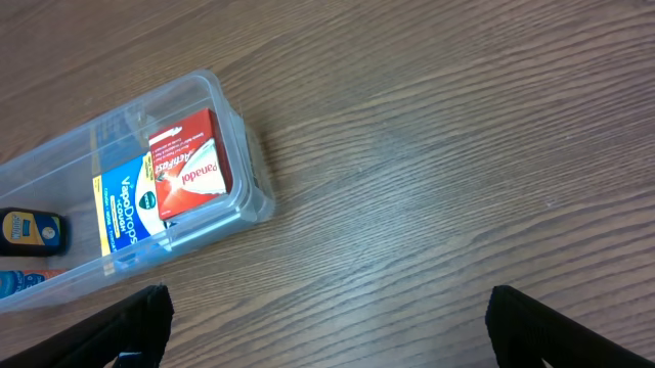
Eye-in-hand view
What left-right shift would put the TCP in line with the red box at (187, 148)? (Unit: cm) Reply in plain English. The lateral shift required before the jaws line up with the red box at (187, 148) is 12.6 centimeters left.
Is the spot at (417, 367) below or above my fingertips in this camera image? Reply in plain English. The spot at (417, 367) appears below the fingertips in the camera image.
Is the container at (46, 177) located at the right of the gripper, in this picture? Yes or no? No.
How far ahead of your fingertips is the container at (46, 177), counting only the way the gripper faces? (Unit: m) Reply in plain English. In the gripper's forward direction, the gap from the tips to the container at (46, 177) measures 0.245 meters.
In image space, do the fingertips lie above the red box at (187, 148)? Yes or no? No.
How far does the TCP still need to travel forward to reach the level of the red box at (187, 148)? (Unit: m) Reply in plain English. Moving straight along its axis, the tool tip reaches the level of the red box at (187, 148) after 0.214 meters.
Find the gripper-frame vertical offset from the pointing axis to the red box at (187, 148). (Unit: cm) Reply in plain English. The gripper's vertical error to the red box at (187, 148), expressed in its own frame, is 2.6 centimeters down.
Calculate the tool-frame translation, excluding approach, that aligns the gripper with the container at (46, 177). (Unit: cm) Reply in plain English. The in-plane displacement from the gripper axis to the container at (46, 177) amounts to 29.6 centimeters left and 6.8 centimeters down.
